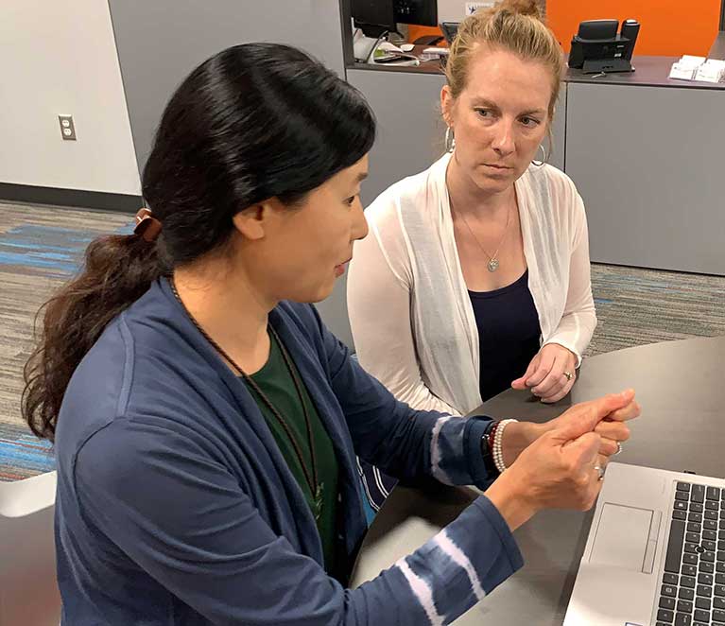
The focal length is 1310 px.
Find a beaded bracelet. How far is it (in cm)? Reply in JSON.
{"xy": [499, 444], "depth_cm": 160.6}
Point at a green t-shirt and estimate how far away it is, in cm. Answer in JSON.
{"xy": [297, 426], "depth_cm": 154.2}
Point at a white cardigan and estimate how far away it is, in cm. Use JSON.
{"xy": [436, 288], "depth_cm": 194.5}
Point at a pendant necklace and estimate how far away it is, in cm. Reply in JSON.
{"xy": [494, 256], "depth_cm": 201.1}
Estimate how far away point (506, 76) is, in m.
1.912
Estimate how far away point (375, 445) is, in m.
1.664
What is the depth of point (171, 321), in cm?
140.9
